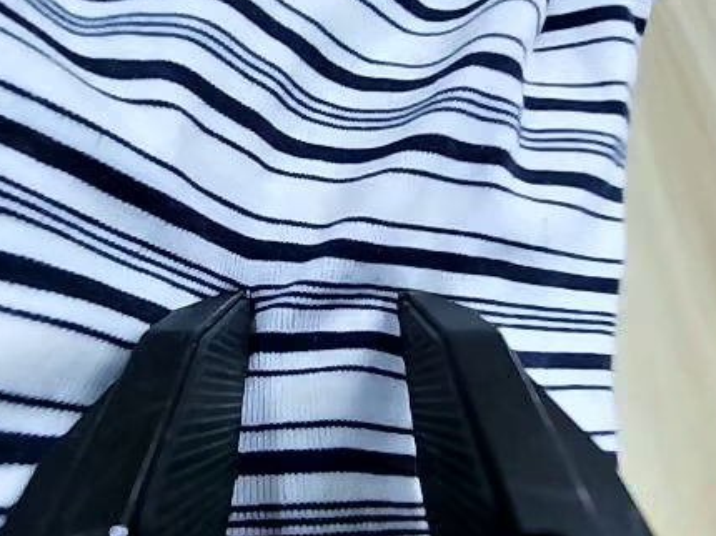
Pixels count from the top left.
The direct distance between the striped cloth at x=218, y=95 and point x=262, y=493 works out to 0.08 metres.
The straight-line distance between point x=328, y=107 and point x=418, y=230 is 0.04 metres.
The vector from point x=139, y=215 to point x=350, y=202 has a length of 0.04 metres.
